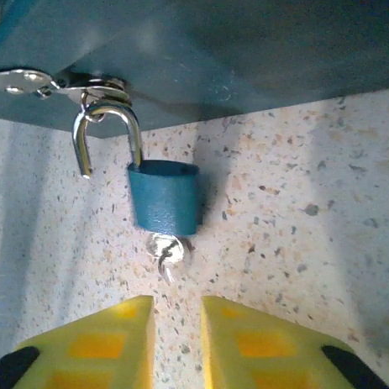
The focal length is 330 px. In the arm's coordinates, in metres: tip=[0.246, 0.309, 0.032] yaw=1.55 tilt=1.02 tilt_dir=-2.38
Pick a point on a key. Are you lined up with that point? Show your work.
Key: pixel (170, 253)
Spot straight below the gripper: (229, 304)
Error right in the image ≈ -0.028 m
Error up in the image ≈ 0.016 m
Image right, in the arm's axes = (cos(yaw), sin(yaw)) = (cos(1.55), sin(1.55)) = (0.021, 1.000)
Image up, in the arm's axes = (-sin(yaw), cos(yaw)) = (-1.000, 0.021)
Move = error right × image right + error up × image up = -0.028 × (0.021, 1.000) + 0.016 × (-1.000, 0.021) = (-0.017, -0.028) m
Goal = tip + move = (0.246, 0.309) + (-0.017, -0.028) = (0.229, 0.281) m
Distance to move = √((-0.017)² + (-0.028)²) = 0.033 m
Lined up (within 0.02 m)? 0.033 ≥ 0.02, so no
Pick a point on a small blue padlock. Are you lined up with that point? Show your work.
Small blue padlock: pixel (164, 197)
Spot straight below the gripper: (229, 304)
Error right in the image ≈ -0.009 m
Error up in the image ≈ 0.034 m
Image right, in the arm's axes = (cos(yaw), sin(yaw)) = (cos(1.55), sin(1.55)) = (0.021, 1.000)
Image up, in the arm's axes = (-sin(yaw), cos(yaw)) = (-1.000, 0.021)
Move = error right × image right + error up × image up = -0.009 × (0.021, 1.000) + 0.034 × (-1.000, 0.021) = (-0.034, -0.008) m
Goal = tip + move = (0.246, 0.309) + (-0.034, -0.008) = (0.212, 0.301) m
Distance to move = √((-0.034)² + (-0.008)²) = 0.035 m
Lined up (within 0.02 m)? 0.035 ≥ 0.02, so no
